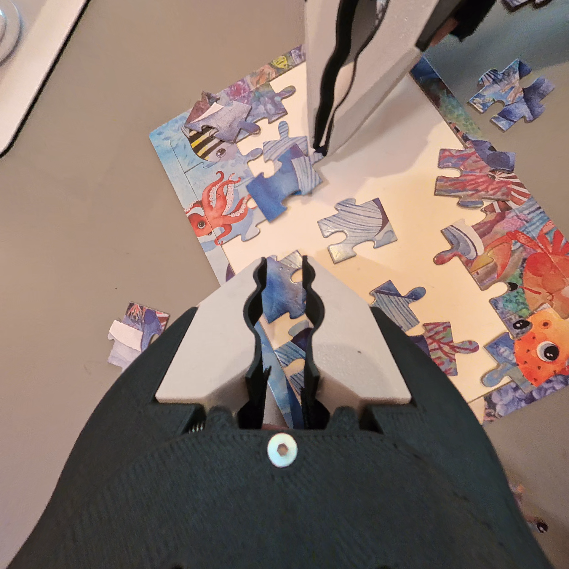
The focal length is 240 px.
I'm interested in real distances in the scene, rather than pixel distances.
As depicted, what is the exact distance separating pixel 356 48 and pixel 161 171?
15.9 cm

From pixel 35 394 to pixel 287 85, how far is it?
309 millimetres

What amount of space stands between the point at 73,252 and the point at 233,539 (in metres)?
0.234

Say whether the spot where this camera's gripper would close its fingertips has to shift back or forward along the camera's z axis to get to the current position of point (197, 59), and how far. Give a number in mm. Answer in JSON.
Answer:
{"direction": "forward", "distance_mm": 52}

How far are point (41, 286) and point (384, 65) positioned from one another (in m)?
0.277

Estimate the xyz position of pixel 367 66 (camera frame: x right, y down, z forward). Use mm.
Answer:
(40, -106, 116)

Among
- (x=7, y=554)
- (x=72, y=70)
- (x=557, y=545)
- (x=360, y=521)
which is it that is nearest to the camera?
(x=360, y=521)

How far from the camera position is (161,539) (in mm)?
38

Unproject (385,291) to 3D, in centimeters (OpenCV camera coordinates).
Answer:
(6.9, 0.5, 16.3)

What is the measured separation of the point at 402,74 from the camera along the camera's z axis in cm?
11.6

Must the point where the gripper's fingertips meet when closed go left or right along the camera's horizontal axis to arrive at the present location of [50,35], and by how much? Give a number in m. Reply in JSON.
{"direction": "left", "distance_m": 0.216}

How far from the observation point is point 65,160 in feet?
0.673

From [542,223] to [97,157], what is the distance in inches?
13.31

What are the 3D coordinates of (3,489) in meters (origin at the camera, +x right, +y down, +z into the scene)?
(-0.205, 0.150, 0.175)

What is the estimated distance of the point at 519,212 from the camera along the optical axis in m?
0.159

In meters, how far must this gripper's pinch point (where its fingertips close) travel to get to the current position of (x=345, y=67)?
0.149

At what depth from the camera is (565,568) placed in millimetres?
133

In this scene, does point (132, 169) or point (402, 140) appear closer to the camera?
point (402, 140)

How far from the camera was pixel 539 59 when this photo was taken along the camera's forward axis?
17.0 centimetres

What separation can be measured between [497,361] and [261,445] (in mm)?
171

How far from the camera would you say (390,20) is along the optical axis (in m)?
0.104

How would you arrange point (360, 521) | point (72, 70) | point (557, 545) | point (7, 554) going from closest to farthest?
point (360, 521) → point (557, 545) → point (7, 554) → point (72, 70)

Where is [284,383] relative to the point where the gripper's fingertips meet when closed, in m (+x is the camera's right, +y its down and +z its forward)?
(0.000, 0.083, 0.011)

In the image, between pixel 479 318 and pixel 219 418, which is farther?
pixel 479 318

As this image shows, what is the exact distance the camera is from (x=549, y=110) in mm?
165

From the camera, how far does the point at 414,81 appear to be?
179 millimetres

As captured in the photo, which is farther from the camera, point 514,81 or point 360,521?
point 514,81
